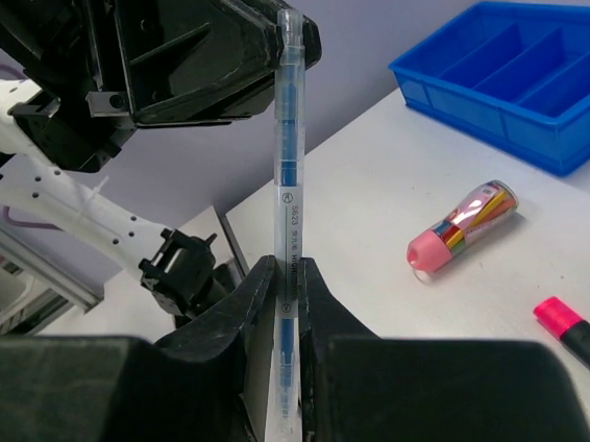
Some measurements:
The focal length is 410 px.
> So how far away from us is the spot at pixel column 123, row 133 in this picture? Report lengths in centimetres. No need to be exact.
~32 centimetres.
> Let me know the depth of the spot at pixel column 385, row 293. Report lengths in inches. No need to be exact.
~19 inches.
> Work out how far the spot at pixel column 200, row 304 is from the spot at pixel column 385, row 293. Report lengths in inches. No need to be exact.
~9 inches.
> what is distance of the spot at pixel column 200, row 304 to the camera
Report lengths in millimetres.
~531 millimetres.
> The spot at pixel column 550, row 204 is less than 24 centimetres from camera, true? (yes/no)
No.
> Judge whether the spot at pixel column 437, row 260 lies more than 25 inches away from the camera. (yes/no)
No.
